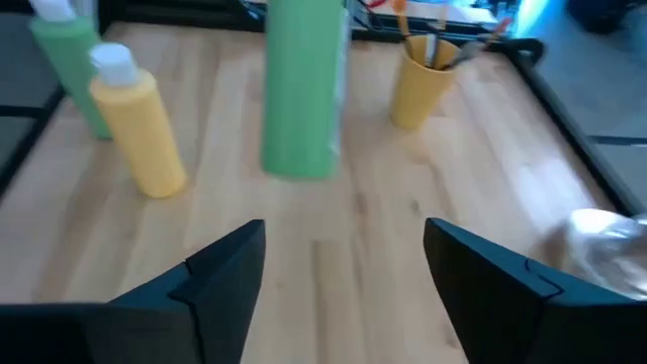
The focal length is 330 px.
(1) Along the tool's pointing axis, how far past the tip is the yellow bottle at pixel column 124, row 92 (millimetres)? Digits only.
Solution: 168
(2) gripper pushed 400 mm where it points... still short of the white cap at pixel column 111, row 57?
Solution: No.
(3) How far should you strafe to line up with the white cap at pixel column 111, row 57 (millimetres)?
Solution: 168 to the left
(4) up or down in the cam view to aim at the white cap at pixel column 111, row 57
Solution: up
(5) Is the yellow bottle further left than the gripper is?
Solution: Yes.
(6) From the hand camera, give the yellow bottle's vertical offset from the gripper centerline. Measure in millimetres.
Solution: 30 up
